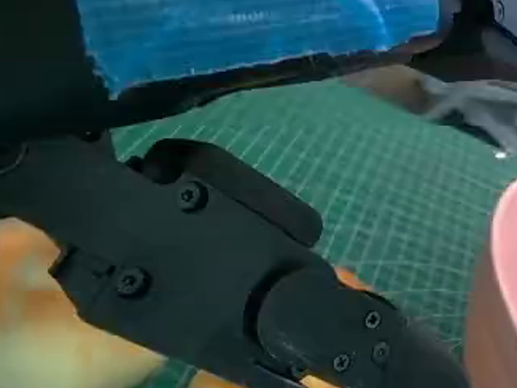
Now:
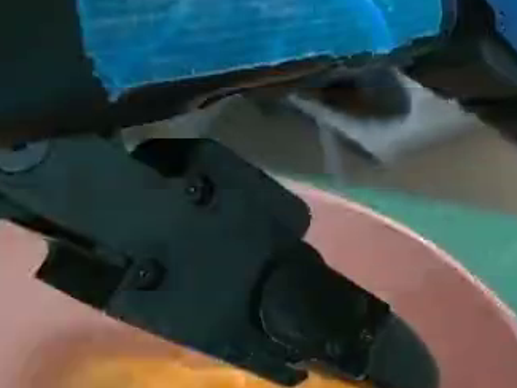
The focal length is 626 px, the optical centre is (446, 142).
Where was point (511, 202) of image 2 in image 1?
out of view
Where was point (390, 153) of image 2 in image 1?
out of view
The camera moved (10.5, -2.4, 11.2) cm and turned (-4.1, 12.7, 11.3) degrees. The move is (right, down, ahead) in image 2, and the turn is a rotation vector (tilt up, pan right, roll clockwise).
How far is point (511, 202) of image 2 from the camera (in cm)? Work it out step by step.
Match in image 1: out of view, so can't triangulate
Estimated depth: about 180.9 cm
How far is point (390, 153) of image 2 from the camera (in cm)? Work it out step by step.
Match in image 1: out of view, so can't triangulate
Estimated depth: about 175.5 cm
